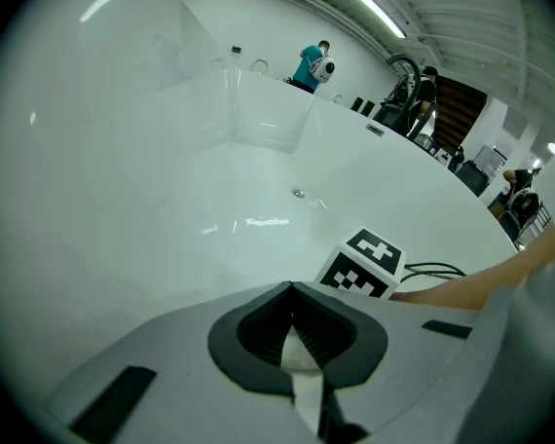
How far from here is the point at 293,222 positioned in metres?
0.550

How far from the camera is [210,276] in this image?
1.034ft

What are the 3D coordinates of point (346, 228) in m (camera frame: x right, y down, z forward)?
(0.286, 0.029, 0.579)

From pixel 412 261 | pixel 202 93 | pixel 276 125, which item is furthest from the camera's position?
pixel 276 125

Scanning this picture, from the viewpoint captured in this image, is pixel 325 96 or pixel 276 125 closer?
pixel 276 125

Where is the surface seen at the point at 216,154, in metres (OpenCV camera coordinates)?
(-0.307, -0.331, 0.665)

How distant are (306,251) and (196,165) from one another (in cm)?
55.6

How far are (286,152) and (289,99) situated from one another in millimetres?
374

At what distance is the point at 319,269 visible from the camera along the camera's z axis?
1.465 feet

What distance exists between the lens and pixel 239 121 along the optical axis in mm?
799

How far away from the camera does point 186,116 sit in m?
0.529

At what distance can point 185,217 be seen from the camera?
0.387 meters

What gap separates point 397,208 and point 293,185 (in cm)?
47.8

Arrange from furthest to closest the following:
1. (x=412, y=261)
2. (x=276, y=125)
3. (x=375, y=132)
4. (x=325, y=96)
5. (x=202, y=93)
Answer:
(x=325, y=96) → (x=276, y=125) → (x=202, y=93) → (x=375, y=132) → (x=412, y=261)

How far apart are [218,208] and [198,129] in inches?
19.10

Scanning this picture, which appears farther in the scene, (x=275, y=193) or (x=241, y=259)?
(x=275, y=193)

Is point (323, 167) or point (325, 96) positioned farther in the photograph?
point (325, 96)

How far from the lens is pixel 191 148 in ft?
1.917

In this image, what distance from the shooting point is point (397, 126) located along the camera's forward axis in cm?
40.1

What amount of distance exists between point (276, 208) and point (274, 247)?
17.6 cm

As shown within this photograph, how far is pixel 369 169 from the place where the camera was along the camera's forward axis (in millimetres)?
498

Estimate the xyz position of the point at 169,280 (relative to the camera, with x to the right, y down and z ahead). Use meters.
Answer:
(-0.232, 0.129, 0.274)

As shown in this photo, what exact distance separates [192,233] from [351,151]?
27.37 inches
